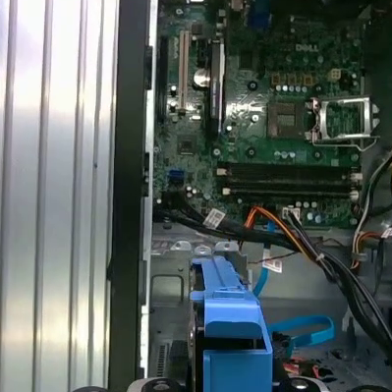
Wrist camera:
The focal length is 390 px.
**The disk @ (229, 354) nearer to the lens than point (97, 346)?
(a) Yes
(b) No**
a

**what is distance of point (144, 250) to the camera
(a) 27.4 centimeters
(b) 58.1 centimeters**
a

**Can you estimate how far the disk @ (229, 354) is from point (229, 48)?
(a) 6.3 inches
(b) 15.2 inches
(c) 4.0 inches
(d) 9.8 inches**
b

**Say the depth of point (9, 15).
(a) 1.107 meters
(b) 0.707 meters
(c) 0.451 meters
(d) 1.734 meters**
c

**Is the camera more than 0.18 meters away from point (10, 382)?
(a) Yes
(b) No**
a

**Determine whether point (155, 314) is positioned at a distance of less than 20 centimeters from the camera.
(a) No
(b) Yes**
a

